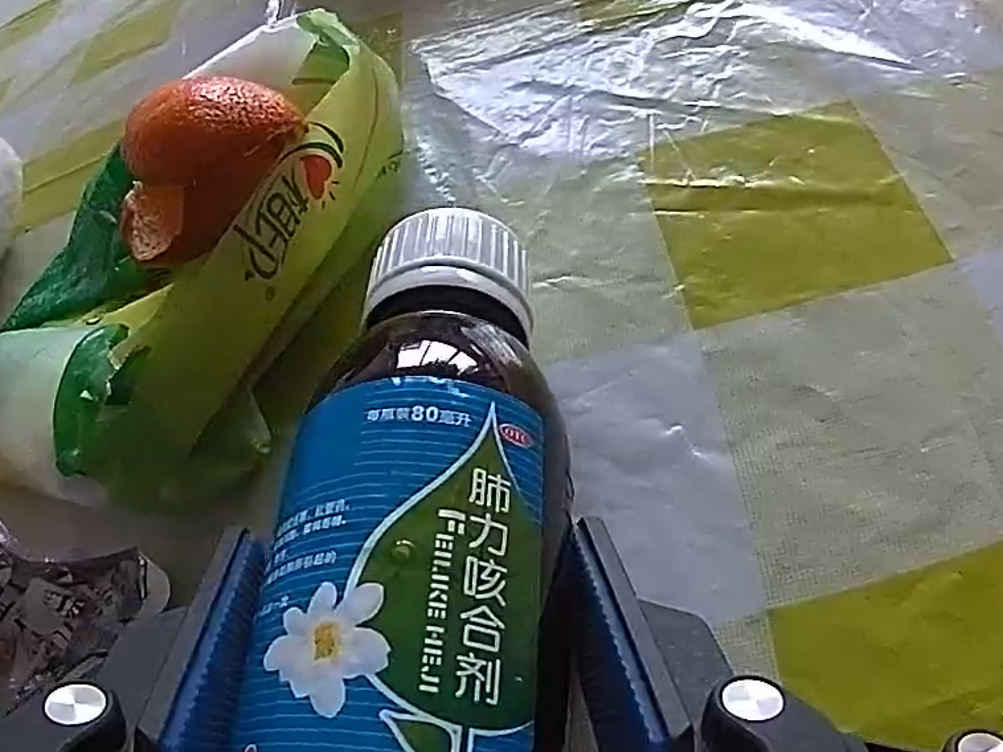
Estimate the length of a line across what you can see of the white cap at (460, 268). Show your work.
Physical size ≈ 2.6 cm
Opposite edges: (376, 256), (527, 278)
Size in the image = √((527 - 376)² + (278 - 256)²) = 153 px
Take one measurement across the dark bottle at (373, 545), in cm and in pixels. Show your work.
Physical size ≈ 3.6 cm
Opposite edges: (276, 526), (548, 580)
Size in the image = √((548 - 276)² + (580 - 526)²) = 277 px
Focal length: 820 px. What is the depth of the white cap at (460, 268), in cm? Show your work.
Depth = focal length · physical size / size in the image = 820 · 2.6 / 153 = 13.9 cm
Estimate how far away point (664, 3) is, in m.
0.218
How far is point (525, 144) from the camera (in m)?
0.199
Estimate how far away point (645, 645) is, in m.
0.084
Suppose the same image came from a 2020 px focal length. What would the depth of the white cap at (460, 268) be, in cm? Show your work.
Depth = focal length · physical size / size in the image = 2020 · 2.6 / 153 = 34.3 cm
